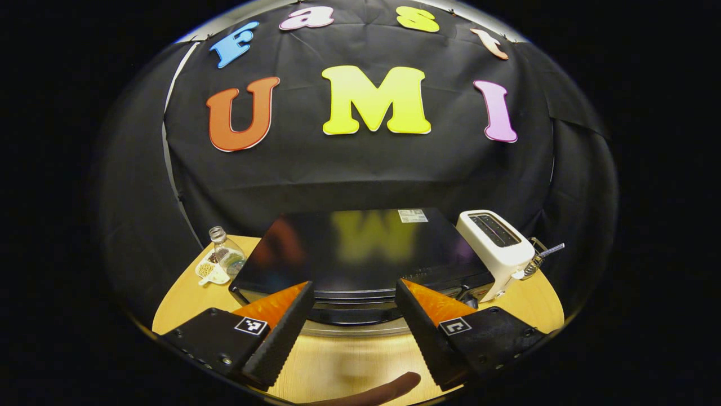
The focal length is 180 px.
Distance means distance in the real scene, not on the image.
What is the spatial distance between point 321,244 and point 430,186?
0.427m

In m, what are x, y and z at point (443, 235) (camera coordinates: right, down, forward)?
(0.121, 0.048, 0.232)

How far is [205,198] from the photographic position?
53.0cm

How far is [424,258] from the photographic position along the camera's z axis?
0.193 m

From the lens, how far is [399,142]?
488 mm

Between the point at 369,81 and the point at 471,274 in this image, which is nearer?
the point at 471,274

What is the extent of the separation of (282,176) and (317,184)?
0.119 m

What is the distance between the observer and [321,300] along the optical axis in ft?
0.478

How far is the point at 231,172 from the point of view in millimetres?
502

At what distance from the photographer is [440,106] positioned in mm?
436

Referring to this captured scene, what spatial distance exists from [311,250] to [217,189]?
571 millimetres

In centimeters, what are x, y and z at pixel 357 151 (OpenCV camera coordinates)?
(-0.2, -18.1, 50.0)

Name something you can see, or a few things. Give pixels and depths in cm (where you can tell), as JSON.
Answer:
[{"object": "white toaster", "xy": [495, 239], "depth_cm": 25.2}, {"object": "seasoning dish", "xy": [209, 271]}, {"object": "wooden table", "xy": [349, 361]}, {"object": "little glass bottle", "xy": [225, 251]}, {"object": "small wire holder", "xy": [538, 259]}, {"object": "electric oven", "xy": [360, 248], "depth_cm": 22.0}]

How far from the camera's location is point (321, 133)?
480 millimetres

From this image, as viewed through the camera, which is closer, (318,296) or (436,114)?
(318,296)

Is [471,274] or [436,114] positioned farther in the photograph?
[436,114]

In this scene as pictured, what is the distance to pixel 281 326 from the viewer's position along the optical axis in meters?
0.070

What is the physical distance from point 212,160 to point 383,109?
2.035 feet
